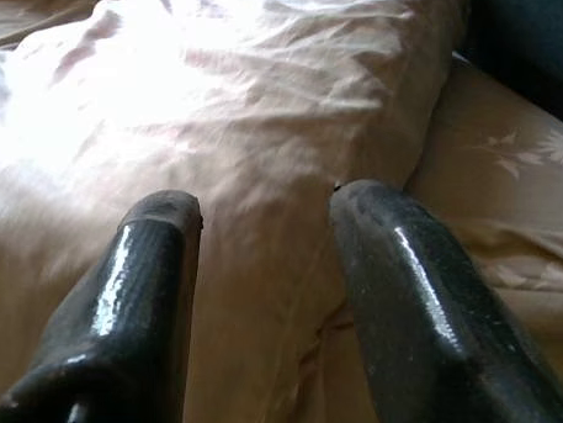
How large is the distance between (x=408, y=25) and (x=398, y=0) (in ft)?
0.111

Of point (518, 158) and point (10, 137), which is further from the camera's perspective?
point (518, 158)

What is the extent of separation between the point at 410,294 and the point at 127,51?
0.390m

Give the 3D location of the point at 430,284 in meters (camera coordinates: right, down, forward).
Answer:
(0.019, 0.009, 0.064)

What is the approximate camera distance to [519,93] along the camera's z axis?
0.573 meters

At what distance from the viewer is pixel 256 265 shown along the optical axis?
216 mm

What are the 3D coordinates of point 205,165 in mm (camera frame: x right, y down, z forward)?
(-38, -22, 241)

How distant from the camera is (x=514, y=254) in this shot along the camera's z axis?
35.1 centimetres

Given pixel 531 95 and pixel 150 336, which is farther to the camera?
pixel 531 95

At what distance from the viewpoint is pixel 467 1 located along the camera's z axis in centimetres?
56.1

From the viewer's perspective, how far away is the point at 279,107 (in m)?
0.283

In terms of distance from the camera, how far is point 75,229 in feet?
0.712

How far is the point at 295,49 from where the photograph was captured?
348 mm

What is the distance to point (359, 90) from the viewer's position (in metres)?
0.315

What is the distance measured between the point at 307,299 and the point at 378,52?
0.201 m

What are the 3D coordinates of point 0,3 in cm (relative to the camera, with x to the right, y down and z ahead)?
(-46.5, -34.4, 79.4)

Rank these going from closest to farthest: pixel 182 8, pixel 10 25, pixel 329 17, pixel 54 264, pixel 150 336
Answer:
pixel 150 336 < pixel 54 264 < pixel 329 17 < pixel 182 8 < pixel 10 25

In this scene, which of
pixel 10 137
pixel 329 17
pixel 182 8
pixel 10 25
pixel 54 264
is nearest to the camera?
pixel 54 264

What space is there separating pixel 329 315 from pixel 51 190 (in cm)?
15.7

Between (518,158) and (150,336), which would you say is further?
(518,158)

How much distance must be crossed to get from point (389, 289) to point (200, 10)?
45.1 centimetres

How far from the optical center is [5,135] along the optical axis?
293 millimetres

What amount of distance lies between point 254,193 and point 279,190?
0.013 m
